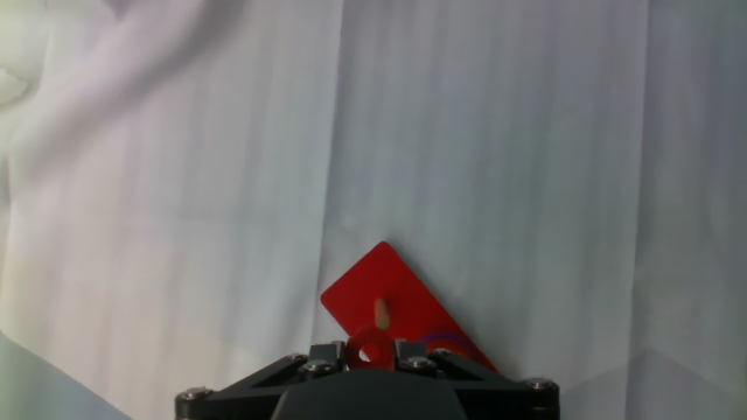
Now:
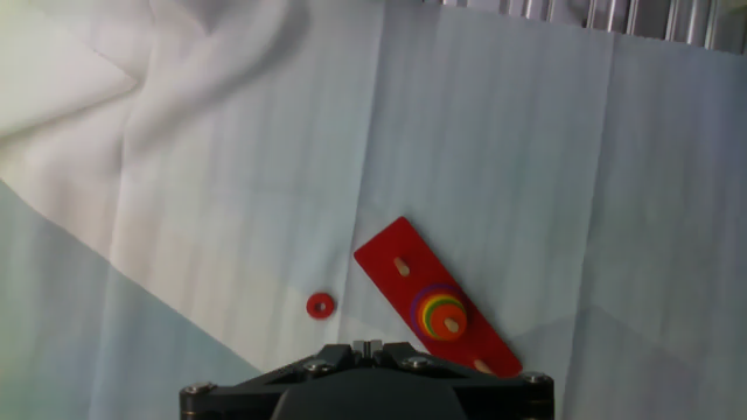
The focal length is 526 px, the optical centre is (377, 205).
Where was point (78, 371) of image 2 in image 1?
out of view
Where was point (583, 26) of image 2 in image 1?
out of view
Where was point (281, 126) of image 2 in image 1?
[218, 132]
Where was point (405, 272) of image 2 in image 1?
[386, 324]
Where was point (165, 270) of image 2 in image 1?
[69, 332]
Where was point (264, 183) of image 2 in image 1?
[197, 209]
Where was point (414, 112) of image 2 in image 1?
[393, 105]
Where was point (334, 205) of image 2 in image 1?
[292, 234]
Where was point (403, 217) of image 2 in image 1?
[385, 243]
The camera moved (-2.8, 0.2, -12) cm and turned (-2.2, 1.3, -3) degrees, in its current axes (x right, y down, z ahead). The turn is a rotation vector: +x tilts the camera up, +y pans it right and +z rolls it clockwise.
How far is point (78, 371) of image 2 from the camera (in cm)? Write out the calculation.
Match in image 1: out of view, so can't triangulate
Depth ≈ 45.9 cm
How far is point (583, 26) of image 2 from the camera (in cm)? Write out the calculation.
Match in image 1: out of view, so can't triangulate
Depth ≈ 49.3 cm
